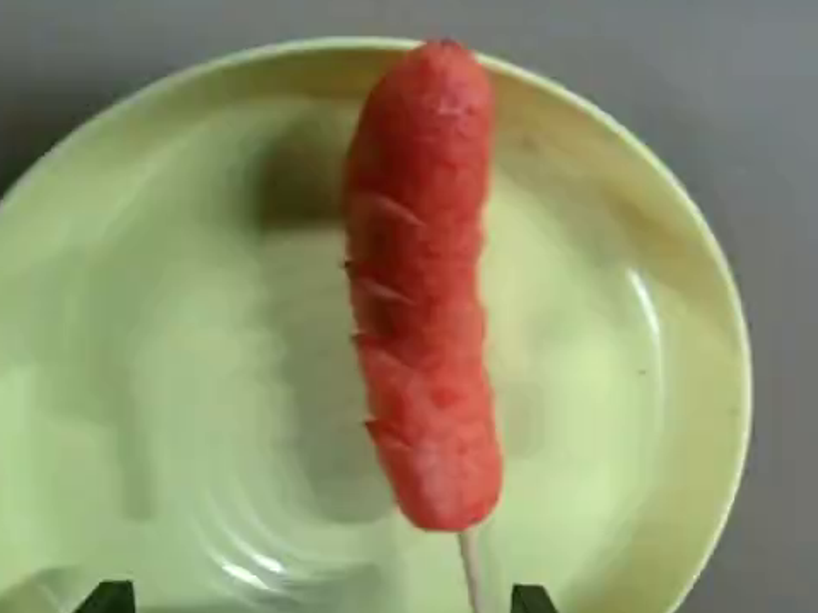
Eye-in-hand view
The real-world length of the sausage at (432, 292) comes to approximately 9 cm.
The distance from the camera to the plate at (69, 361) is 14 cm.
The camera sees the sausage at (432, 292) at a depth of 12 cm.
